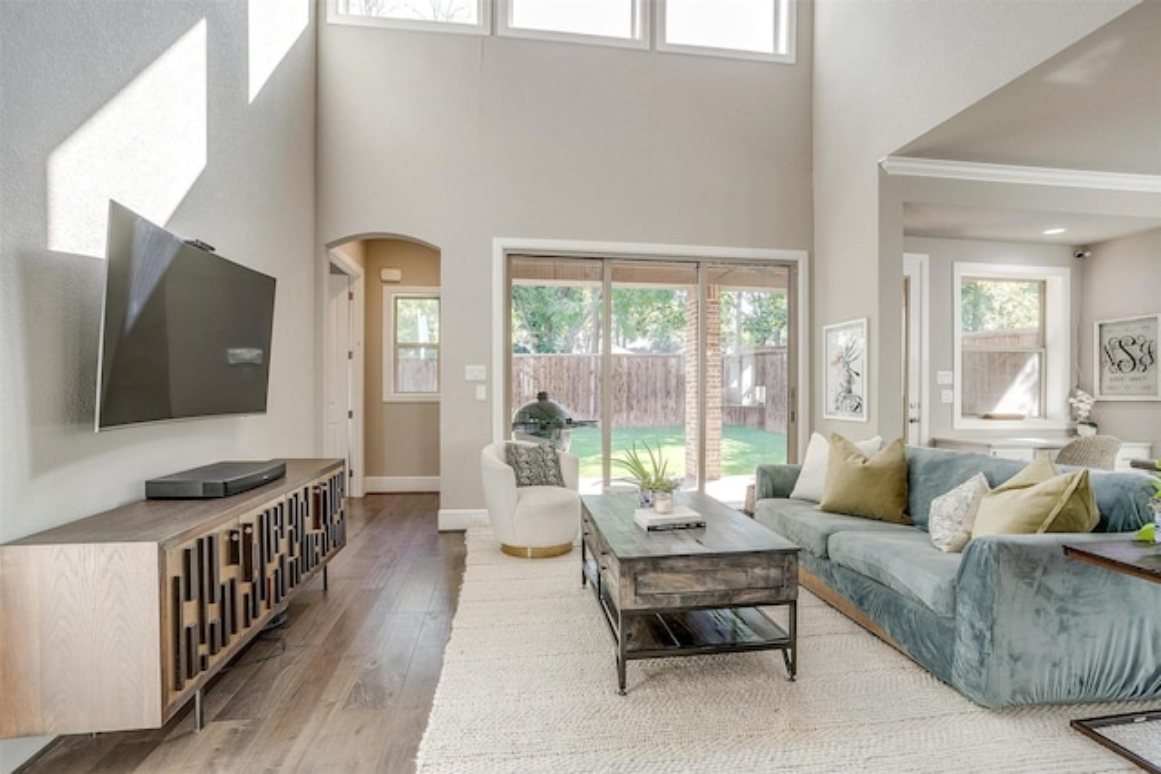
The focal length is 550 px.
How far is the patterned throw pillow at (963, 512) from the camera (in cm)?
247.5
